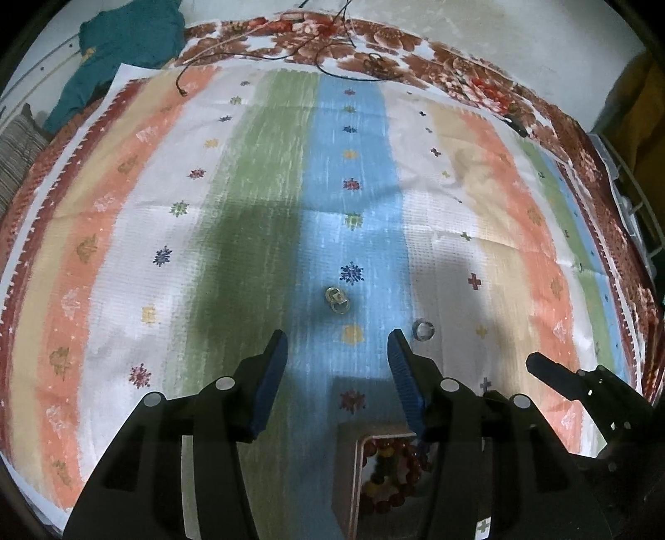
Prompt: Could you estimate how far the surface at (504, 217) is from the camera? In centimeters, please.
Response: 31.9 centimeters from the camera.

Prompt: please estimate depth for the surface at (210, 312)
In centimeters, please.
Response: The camera is 19.9 centimeters from the surface at (210, 312).

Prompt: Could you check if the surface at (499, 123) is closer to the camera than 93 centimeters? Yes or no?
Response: Yes

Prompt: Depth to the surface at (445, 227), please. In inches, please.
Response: 11.2 inches, roughly.

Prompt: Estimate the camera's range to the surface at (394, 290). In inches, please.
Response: Approximately 9.6 inches.

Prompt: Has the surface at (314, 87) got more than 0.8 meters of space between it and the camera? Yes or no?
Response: No

